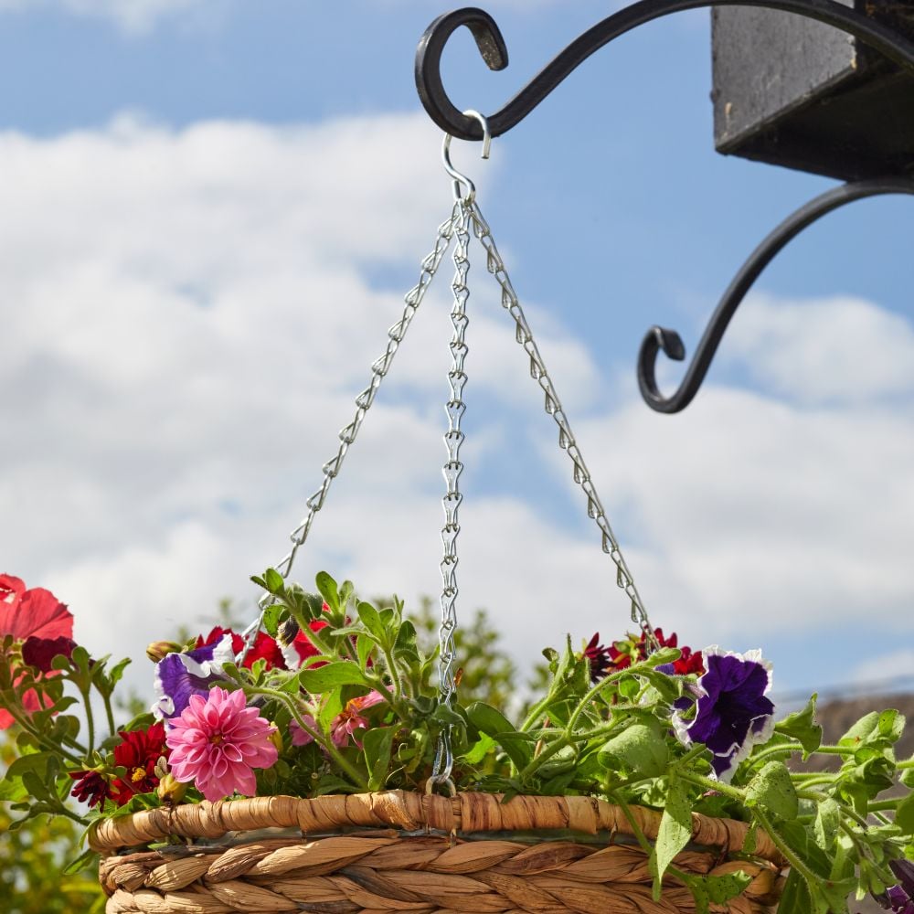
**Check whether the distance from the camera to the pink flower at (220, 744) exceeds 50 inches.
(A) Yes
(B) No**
B

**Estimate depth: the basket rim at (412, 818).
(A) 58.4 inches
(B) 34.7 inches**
B

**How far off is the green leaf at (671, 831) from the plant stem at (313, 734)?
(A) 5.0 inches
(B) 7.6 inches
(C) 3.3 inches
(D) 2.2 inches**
B

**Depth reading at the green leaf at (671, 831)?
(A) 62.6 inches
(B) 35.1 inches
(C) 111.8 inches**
B

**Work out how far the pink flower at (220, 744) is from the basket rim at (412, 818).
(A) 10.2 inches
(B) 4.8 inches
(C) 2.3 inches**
B

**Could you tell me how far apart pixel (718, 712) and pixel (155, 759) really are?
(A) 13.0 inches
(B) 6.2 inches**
A

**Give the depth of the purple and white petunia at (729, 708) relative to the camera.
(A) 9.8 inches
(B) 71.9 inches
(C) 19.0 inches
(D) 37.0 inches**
D

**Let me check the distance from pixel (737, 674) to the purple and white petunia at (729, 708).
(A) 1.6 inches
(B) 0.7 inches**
B

